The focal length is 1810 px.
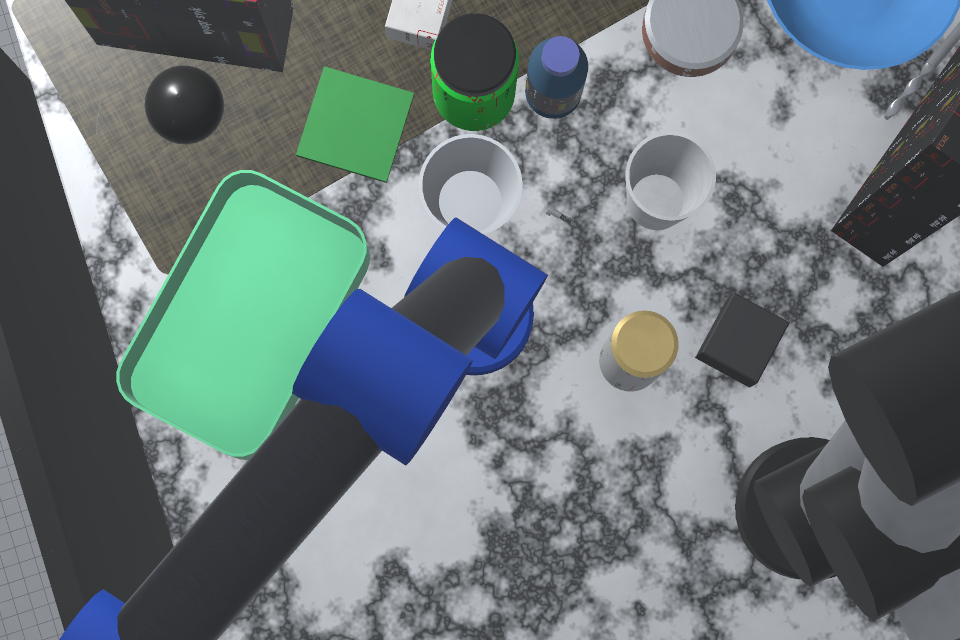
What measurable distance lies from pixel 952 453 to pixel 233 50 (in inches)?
31.50

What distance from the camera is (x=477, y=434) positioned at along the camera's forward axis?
154.1cm

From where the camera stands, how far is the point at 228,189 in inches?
60.54

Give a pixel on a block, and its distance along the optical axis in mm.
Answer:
[742,340], 1508 mm

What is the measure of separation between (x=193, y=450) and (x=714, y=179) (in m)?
0.493

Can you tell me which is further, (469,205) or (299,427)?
(469,205)

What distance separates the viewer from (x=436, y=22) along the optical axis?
1.546m

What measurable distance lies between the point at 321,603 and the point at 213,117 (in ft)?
1.373

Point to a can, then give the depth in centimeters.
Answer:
(638, 351), 141.7 centimeters

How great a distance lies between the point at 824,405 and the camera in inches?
60.92

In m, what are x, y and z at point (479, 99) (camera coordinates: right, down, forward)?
(0.000, -0.178, 1.464)

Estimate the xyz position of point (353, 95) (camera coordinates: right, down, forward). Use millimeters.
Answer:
(-109, -194, 1568)

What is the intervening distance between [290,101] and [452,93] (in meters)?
0.180

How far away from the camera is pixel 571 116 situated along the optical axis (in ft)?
5.174

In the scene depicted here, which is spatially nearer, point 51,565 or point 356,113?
point 51,565

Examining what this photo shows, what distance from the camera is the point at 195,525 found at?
111.5cm

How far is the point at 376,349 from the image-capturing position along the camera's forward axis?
1.071 m

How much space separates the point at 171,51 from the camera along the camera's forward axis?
5.123ft

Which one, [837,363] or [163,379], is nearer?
[837,363]
